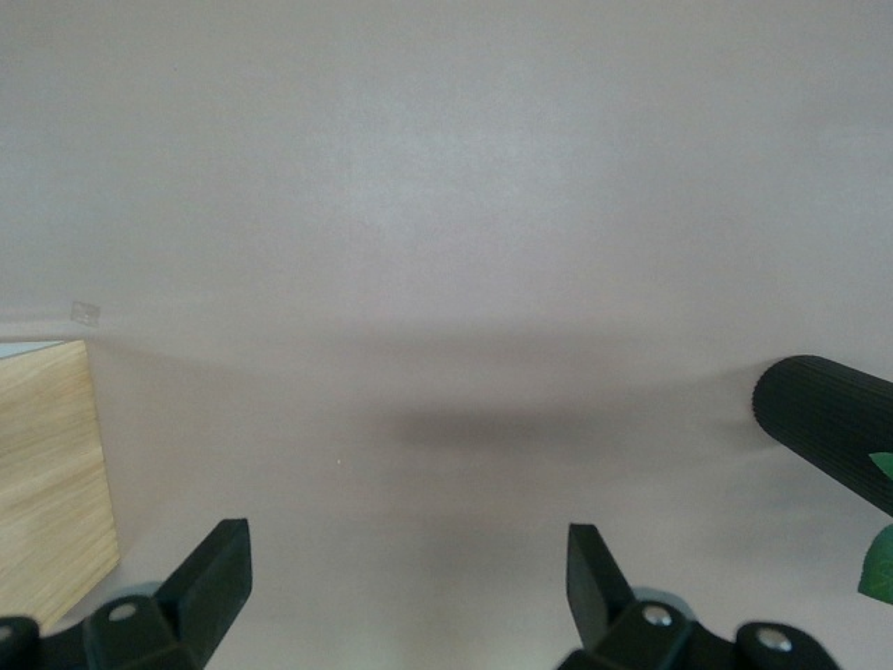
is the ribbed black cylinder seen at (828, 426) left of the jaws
No
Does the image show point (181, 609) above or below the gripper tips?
Point (181, 609) appears below the gripper tips in the image.
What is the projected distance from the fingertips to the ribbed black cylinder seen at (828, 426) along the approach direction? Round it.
Close to 27 cm.
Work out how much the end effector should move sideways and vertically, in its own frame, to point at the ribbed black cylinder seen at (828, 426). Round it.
Move the gripper 32 cm to the right and 4 cm down.
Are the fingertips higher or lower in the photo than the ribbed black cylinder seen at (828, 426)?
In the photo, the fingertips appear lower than the ribbed black cylinder seen at (828, 426).
